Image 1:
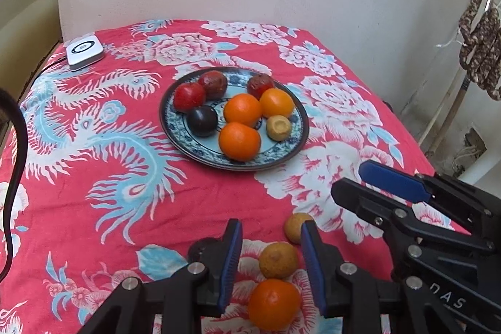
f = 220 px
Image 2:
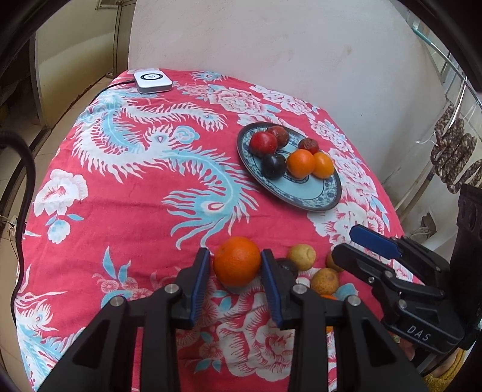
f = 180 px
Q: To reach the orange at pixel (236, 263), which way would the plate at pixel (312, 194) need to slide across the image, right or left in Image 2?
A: left
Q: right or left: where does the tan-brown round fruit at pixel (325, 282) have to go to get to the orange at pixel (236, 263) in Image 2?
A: left
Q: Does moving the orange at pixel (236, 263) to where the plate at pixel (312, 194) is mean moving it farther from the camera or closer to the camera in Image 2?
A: farther
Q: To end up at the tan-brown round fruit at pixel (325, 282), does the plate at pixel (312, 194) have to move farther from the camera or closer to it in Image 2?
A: closer
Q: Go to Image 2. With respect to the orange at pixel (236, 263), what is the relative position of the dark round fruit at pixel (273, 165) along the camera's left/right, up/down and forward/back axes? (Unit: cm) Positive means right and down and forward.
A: [3.9, -7.5, 7.3]
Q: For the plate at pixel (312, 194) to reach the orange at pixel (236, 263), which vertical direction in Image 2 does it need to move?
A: down
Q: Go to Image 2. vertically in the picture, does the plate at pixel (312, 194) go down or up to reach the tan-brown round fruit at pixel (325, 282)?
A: down
